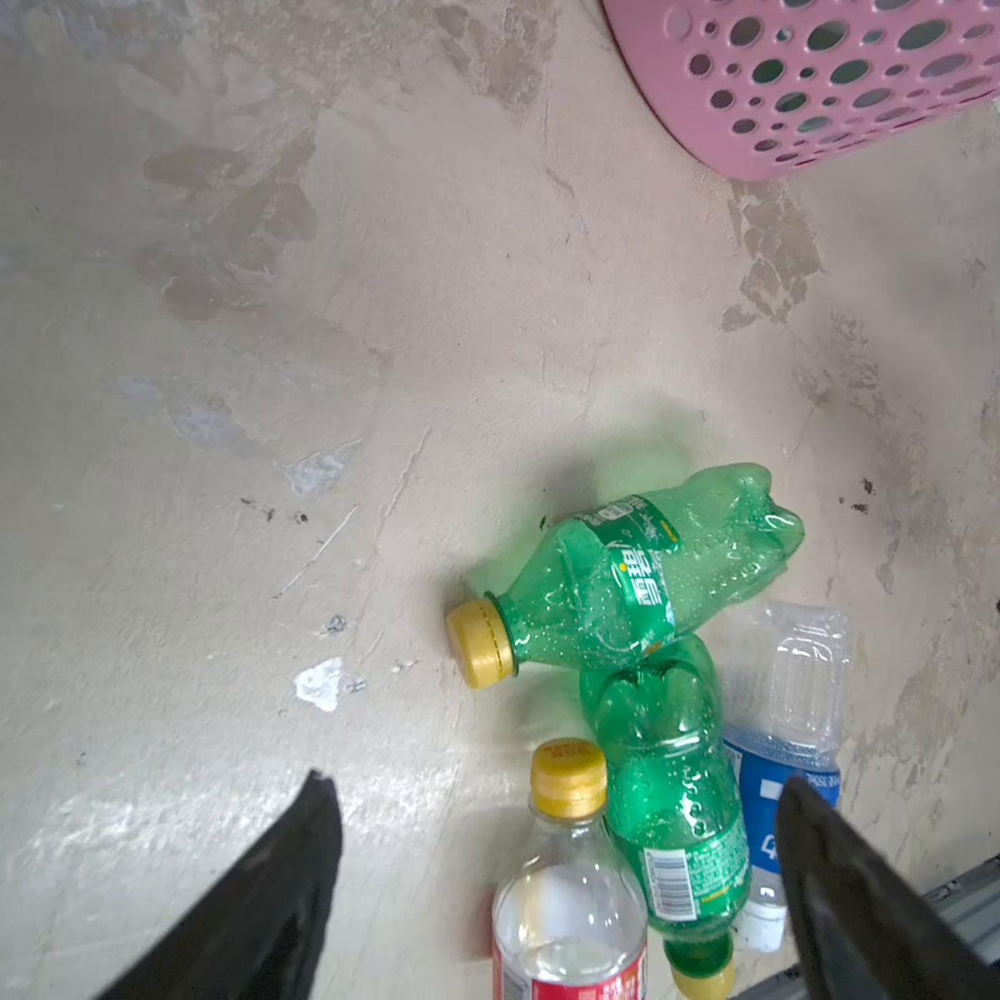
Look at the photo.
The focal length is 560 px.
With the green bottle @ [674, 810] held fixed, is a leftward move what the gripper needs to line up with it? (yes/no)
no
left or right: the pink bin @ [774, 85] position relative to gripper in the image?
right
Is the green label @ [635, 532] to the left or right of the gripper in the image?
right
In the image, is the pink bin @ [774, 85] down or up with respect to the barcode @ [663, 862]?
up
